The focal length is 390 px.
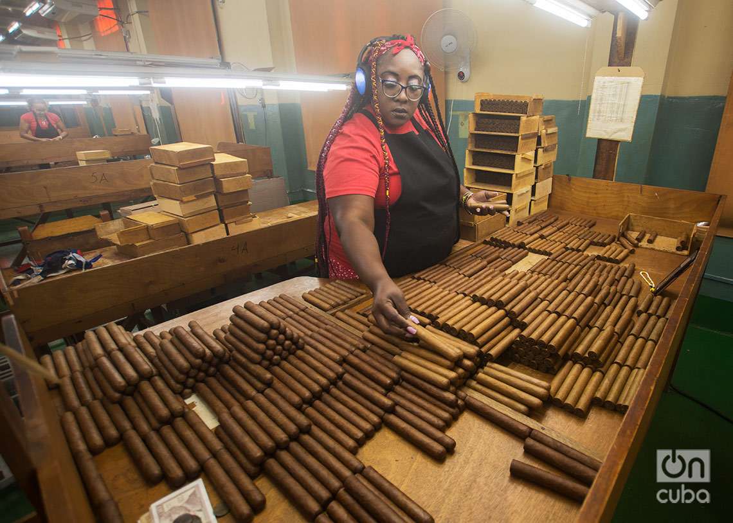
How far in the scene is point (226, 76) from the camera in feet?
13.3

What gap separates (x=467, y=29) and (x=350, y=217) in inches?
222

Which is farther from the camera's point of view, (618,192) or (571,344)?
(618,192)

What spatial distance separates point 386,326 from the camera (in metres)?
2.07

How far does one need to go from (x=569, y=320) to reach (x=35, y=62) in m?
4.19

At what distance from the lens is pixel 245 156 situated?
8.34m

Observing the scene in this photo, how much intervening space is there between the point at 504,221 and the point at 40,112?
13.4m

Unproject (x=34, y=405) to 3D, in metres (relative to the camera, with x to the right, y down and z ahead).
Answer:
(-0.93, 0.40, 1.09)

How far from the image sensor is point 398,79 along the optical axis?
2625 millimetres

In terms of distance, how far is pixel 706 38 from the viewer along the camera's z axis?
16.0 ft

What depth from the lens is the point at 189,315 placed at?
8.83ft

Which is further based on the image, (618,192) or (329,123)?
(329,123)

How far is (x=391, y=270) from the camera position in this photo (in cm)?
297

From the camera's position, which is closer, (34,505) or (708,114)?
(34,505)

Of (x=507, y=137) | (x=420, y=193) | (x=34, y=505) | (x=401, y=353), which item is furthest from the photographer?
(x=507, y=137)

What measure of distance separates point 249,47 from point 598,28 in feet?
29.7

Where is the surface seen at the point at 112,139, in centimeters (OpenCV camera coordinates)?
(-698, -335, 1073)

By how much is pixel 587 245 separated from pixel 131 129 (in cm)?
1985

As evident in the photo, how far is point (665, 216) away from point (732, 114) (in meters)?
1.79

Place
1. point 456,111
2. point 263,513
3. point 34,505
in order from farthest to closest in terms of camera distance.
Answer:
point 456,111 > point 263,513 > point 34,505

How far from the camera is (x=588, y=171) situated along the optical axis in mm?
6254

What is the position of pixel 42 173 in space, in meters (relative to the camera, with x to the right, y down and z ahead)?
(-5.71, -1.55, 6.88)

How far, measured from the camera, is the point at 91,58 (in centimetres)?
373
